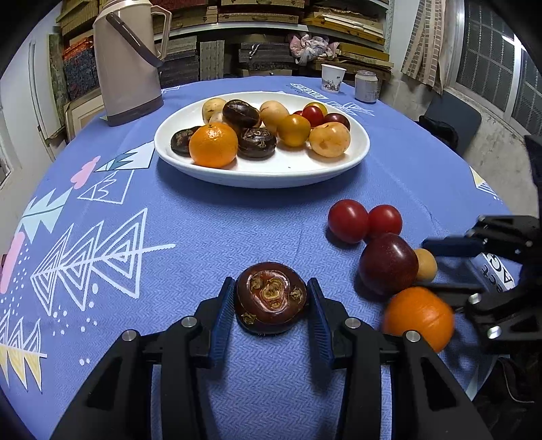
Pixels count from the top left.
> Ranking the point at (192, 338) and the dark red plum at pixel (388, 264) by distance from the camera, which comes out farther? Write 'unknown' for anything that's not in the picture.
Looks like the dark red plum at pixel (388, 264).
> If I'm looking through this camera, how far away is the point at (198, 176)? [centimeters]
About 15.7 centimeters.
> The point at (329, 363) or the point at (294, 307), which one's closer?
I'd say the point at (329, 363).
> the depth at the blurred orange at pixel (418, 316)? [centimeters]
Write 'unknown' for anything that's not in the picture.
Approximately 8.0 centimeters.
